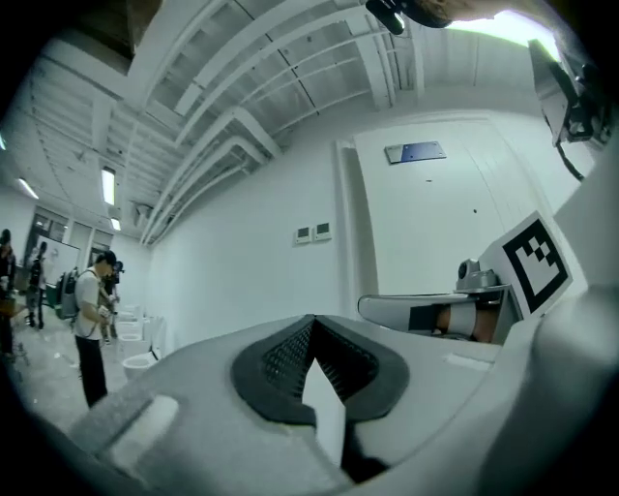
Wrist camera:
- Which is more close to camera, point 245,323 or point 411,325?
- point 411,325
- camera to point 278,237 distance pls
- 80.1 centimetres
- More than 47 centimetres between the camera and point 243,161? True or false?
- true
